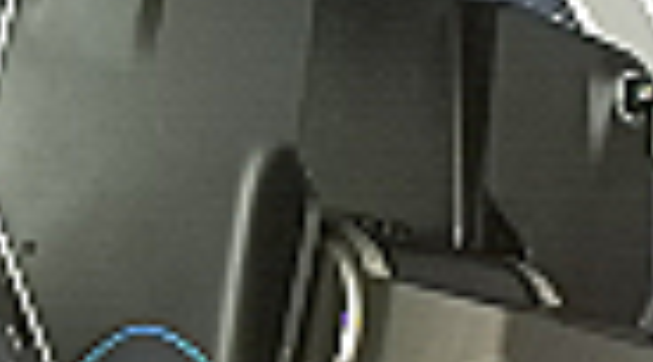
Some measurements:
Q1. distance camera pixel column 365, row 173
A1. 23.1 in

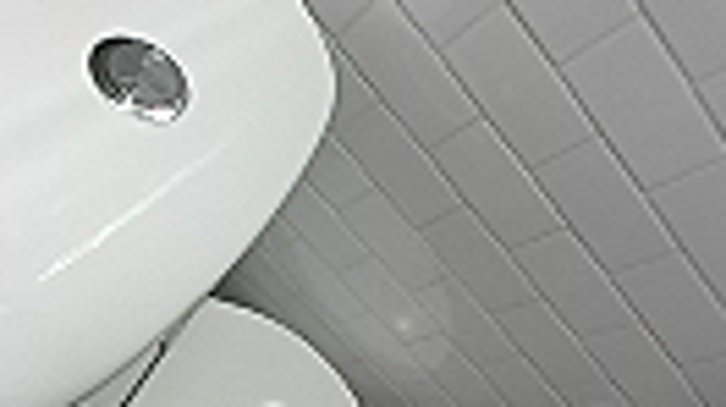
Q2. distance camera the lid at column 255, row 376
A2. 25.9 in

